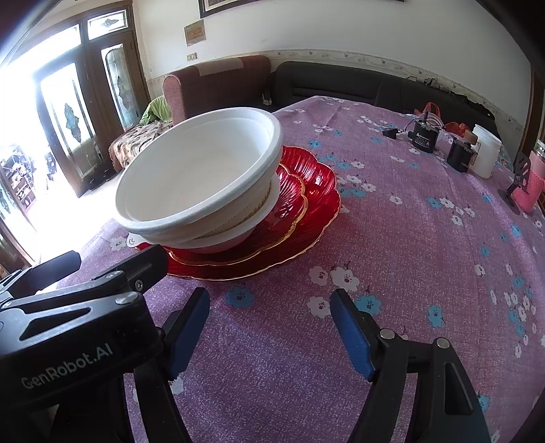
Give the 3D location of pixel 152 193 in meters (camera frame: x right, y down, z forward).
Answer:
(-0.111, -0.040, 0.176)

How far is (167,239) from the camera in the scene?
0.390 ft

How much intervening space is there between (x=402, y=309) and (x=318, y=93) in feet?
5.185

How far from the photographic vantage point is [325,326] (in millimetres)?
145

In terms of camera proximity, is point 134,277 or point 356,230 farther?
point 356,230

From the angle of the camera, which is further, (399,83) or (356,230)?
(399,83)

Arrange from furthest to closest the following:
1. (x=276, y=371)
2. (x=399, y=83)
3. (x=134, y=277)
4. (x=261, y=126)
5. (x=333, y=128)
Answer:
(x=399, y=83)
(x=333, y=128)
(x=261, y=126)
(x=276, y=371)
(x=134, y=277)

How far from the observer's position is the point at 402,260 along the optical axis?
177 millimetres

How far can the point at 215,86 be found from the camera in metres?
1.101

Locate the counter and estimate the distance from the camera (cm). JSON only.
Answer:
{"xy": [408, 255], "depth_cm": 18.0}

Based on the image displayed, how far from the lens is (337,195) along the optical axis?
176mm

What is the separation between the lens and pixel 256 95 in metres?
1.446

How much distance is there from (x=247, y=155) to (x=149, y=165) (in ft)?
0.333

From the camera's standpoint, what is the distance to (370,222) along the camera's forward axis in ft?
0.701

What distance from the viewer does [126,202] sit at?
146 mm

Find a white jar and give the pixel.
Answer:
(485, 155)

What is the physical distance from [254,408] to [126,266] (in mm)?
117

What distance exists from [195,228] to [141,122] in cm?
287.9

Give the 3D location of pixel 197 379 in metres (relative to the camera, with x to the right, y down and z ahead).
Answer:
(-0.050, 0.101, 0.115)
